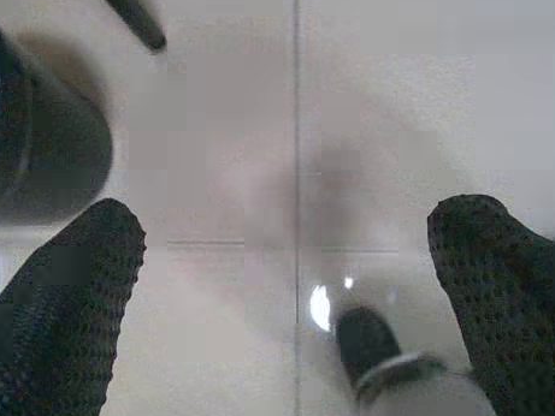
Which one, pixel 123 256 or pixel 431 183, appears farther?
pixel 431 183

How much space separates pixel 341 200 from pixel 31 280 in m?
0.539

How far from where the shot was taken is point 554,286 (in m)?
0.068

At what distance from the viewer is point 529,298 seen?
0.232ft

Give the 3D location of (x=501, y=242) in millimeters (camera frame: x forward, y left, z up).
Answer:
(79, -35, -5)

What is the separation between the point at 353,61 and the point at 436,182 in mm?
177

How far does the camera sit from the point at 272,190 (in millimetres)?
605

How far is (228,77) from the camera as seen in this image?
0.619 metres

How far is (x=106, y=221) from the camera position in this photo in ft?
0.287

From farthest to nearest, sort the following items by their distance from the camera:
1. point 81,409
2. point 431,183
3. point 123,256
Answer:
point 431,183, point 123,256, point 81,409

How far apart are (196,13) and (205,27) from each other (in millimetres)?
22

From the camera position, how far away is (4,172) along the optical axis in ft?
1.409

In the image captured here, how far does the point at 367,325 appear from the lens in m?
0.522

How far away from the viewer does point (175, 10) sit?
62.9 centimetres

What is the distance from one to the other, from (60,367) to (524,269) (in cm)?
6.5

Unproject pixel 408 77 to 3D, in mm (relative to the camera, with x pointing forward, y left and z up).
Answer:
(598, -158, 158)

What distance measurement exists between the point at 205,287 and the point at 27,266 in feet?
1.769

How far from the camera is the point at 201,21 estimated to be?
626mm

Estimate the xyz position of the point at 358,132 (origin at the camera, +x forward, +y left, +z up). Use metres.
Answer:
(0.599, -0.097, 0.091)

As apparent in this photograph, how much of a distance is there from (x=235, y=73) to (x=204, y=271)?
0.252 m

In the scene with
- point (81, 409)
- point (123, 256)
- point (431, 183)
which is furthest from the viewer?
point (431, 183)

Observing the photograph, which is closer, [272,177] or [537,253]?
[537,253]
